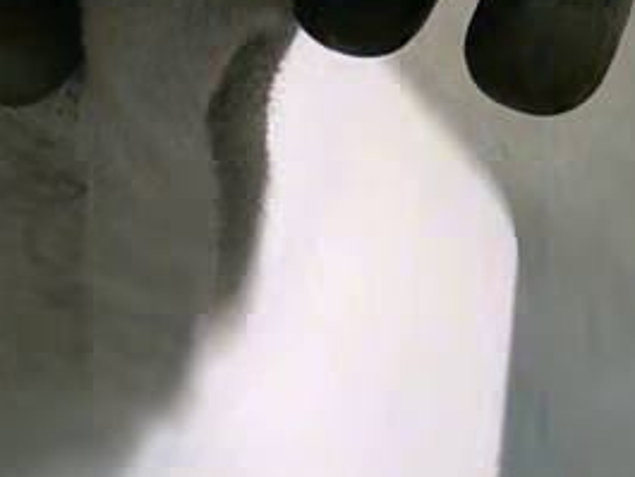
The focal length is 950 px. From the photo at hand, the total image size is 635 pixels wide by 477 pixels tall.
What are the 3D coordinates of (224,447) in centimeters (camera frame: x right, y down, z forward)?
(-2.7, 5.9, 28.1)

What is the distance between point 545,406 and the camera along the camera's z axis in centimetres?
70.9

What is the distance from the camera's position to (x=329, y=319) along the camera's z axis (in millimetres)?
363

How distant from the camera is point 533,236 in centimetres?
64.3

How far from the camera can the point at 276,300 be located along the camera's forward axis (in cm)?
33.9

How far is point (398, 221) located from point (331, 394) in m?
0.140

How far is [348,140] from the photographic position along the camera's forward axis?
0.464m

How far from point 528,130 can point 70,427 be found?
1.434 ft

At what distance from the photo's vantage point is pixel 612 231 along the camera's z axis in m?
0.630

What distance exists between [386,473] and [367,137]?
191 mm

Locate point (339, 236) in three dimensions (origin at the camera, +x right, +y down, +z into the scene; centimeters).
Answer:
(0.8, -0.2, 40.2)

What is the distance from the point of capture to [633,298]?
0.651m

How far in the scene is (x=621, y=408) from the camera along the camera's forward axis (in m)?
0.694

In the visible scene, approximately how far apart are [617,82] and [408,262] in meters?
0.224

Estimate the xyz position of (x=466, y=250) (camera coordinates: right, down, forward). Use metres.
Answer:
(0.078, 0.005, 0.514)

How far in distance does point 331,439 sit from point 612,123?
1.151 ft

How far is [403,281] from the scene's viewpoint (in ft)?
1.424
